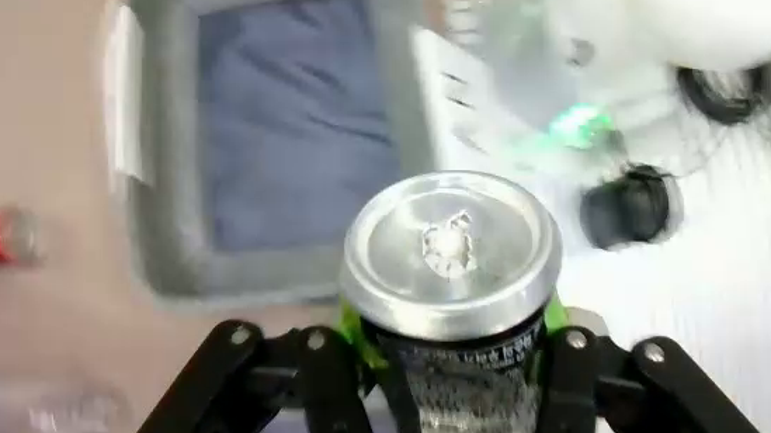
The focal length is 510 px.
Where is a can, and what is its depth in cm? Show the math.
Pixel: (455, 252)
Edge pixels: (342, 292), (543, 322)
Span in pixels = √((543 − 342)² + (322 − 292)²) = 203 px
True span ≈ 4.6 cm
Distance from the camera = focal length × true span / span in pixels = 510 × 4.6 / 203 = 11.6 cm
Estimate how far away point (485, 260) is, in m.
0.11
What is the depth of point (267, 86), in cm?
44.2
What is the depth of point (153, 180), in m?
0.38
